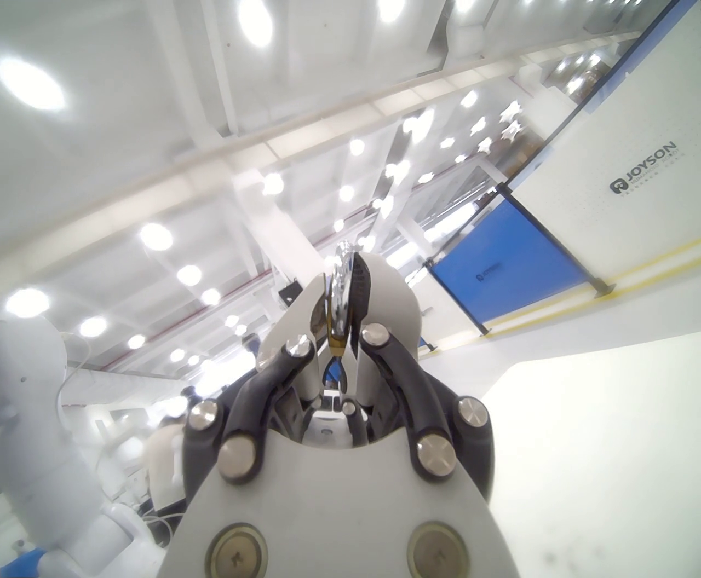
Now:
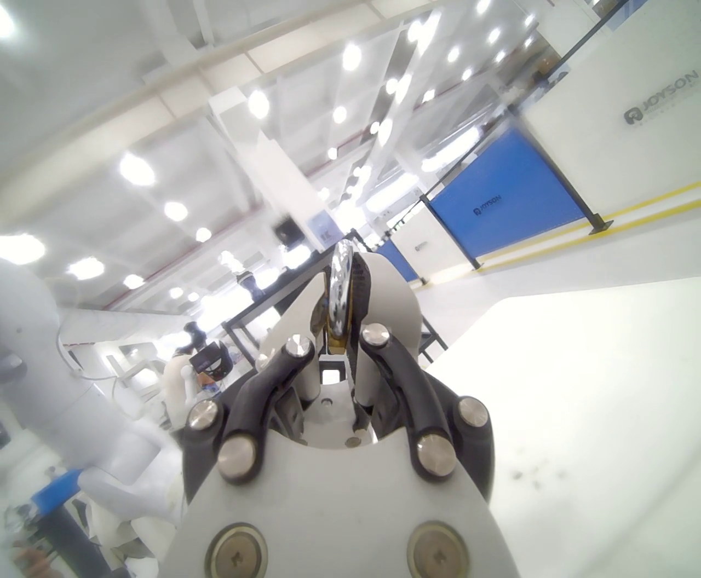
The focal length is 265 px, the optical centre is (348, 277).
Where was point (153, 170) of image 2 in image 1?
[171, 236]
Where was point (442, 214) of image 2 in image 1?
[445, 280]
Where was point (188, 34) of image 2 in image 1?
[216, 125]
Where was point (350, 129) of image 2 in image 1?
[355, 205]
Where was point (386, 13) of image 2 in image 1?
[387, 111]
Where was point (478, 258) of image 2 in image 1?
[485, 324]
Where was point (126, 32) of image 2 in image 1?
[163, 119]
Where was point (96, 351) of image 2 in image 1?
[86, 415]
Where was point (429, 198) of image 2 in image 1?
[432, 265]
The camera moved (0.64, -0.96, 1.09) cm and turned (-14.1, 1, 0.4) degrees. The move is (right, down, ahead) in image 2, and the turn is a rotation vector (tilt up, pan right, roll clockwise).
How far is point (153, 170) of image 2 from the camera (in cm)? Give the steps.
Same point in image 1: (171, 236)
Lens distortion: too large to triangulate
Depth ~ 281.6 cm
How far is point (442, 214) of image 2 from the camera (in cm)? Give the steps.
Same point in image 1: (445, 280)
Lens distortion: small
Without the rotation = (445, 280) rotated by (14.1, -1, -0.4) degrees = (442, 213)
Shift in y = 213 - 214 = -1 px, too small to triangulate
Depth ~ 325.0 cm
